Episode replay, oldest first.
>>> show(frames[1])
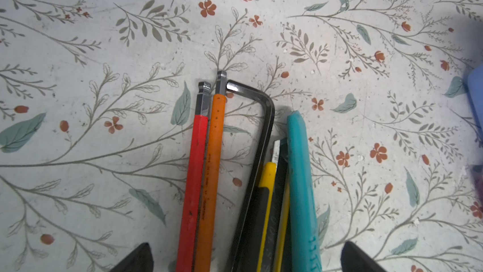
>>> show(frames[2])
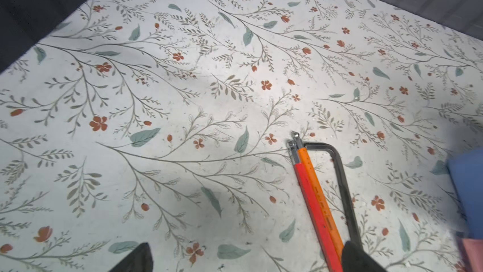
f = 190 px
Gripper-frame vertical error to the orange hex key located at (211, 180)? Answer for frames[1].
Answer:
0.3 cm up
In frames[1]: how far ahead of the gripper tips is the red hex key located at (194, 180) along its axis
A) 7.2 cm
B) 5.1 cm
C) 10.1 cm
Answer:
B)
